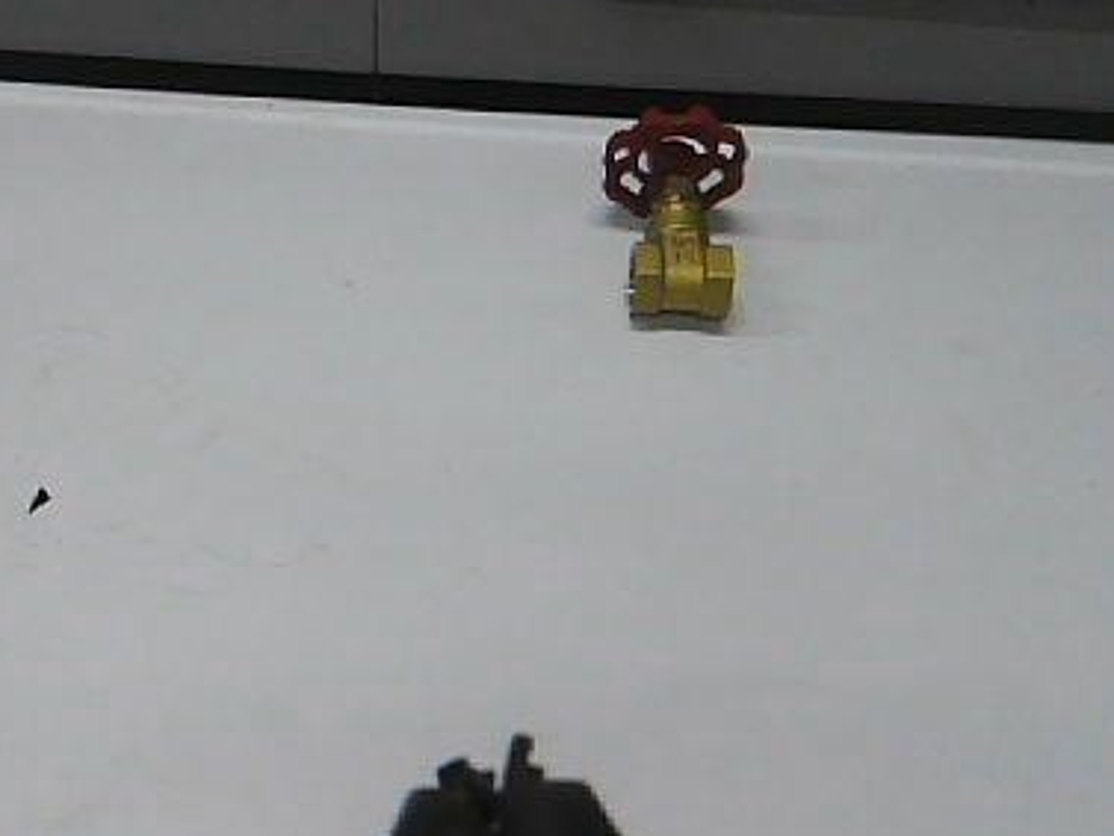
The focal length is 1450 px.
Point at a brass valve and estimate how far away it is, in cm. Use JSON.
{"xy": [675, 163], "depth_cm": 51.4}
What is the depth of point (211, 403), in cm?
46.1
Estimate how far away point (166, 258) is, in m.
0.509
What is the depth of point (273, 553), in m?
0.419
